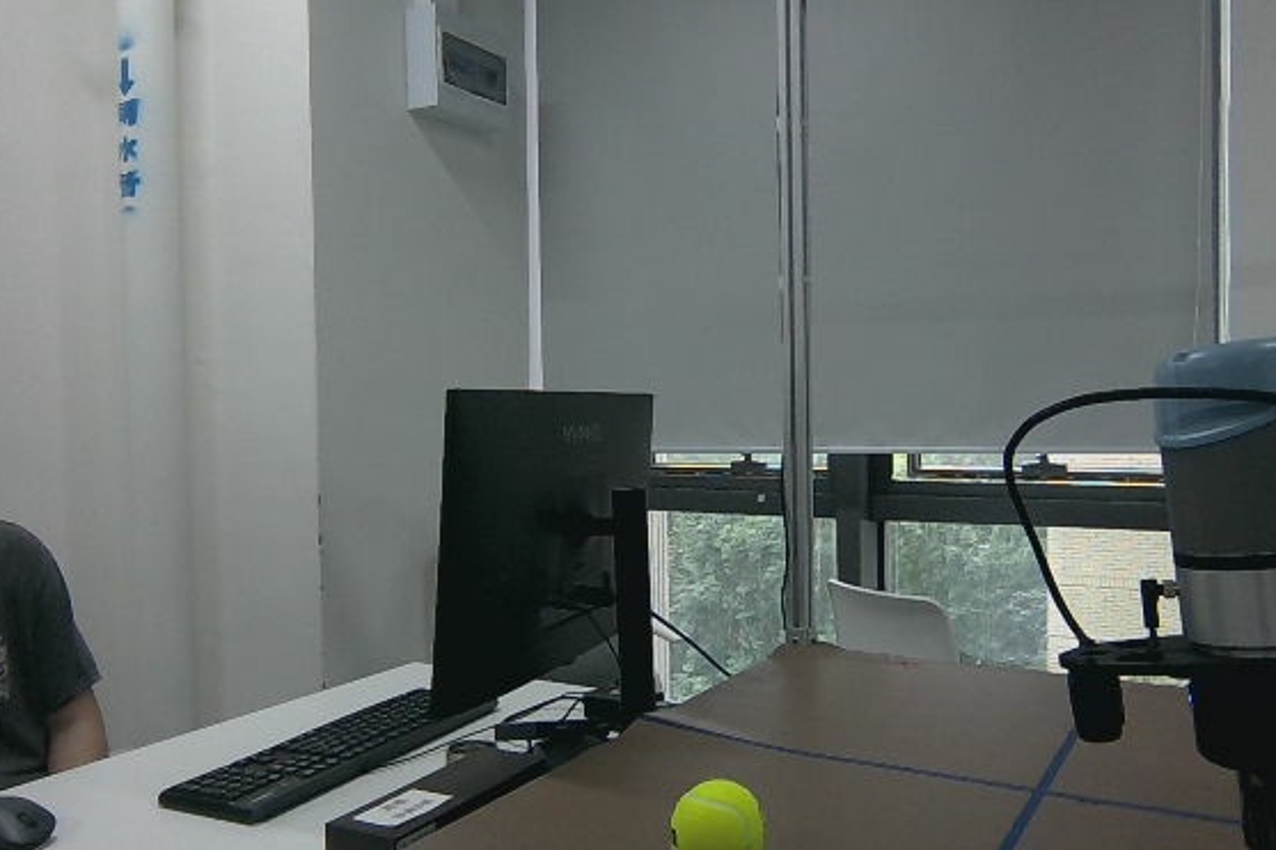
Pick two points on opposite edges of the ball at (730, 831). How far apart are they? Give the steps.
True size ~ 6.3 cm
Edge pixels: (672, 831), (763, 831)
Size in the image = 763 - 672 = 91 px
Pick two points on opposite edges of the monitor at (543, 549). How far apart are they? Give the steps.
True size ~ 30.9 cm
Edge pixels: (542, 675), (545, 391)
Size in the image = sqrt((545 - 542)**2 + (675 - 391)**2) = 284 px
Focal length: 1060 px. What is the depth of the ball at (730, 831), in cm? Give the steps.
Distance from the camera = focal length * true size / size in the image = 1060 * 6.3 / 91 = 73.4 cm
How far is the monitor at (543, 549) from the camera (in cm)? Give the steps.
Distance from the camera = focal length * true size / size in the image = 1060 * 30.9 / 284 = 115.3 cm
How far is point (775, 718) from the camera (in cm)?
108.5
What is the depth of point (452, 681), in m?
0.999
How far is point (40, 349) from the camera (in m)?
2.361
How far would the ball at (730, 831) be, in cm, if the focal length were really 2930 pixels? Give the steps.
Distance from the camera = focal length * true size / size in the image = 2930 * 6.3 / 91 = 202.8 cm
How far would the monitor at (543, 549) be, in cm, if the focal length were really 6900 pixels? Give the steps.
Distance from the camera = focal length * true size / size in the image = 6900 * 30.9 / 284 = 750.7 cm
